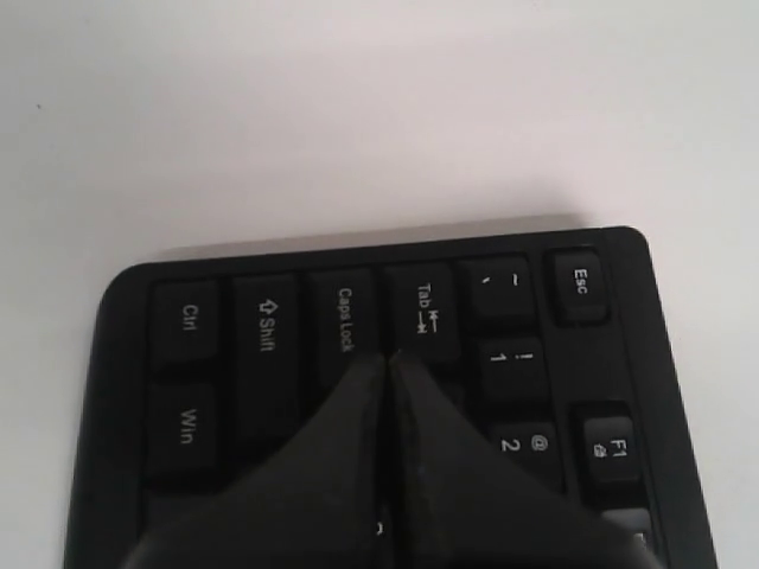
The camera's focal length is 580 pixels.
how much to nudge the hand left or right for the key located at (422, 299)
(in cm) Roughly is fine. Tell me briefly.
Roughly 1 cm to the right for the key located at (422, 299).

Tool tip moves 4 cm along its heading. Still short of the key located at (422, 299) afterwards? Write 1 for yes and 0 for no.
0

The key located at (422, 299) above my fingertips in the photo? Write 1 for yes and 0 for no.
1.

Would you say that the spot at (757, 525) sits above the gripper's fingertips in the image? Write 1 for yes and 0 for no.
0.

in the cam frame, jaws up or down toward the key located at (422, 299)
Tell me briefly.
Looks like up.

